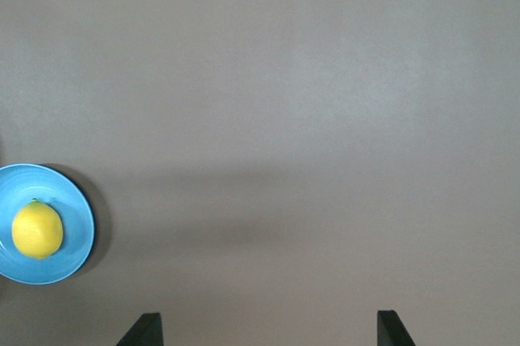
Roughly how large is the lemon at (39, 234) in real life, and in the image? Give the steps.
Actual size ~ 7.9 cm
Opposite edges: (21, 209), (53, 252)
Size in pixels = sqrt((53 - 21)**2 + (252 - 209)**2) = 54 px
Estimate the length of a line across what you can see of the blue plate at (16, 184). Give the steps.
Actual size ~ 19.4 cm
Opposite edges: (42, 166), (42, 284)
Size in pixels = 284 - 166 = 118 px
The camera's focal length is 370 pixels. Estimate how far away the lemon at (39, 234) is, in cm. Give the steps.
Distance = focal length * actual size / size in pixels = 370 * 7.9 / 54 = 54.1 cm
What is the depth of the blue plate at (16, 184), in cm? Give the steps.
Distance = focal length * actual size / size in pixels = 370 * 19.4 / 118 = 60.8 cm
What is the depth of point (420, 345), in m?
0.626
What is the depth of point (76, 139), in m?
0.577
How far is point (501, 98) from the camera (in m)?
0.564
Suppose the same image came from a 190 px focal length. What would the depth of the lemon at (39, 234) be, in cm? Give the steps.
Distance = focal length * actual size / size in pixels = 190 * 7.9 / 54 = 27.8 cm
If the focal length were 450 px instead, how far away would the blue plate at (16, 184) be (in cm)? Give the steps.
Distance = focal length * actual size / size in pixels = 450 * 19.4 / 118 = 74.0 cm
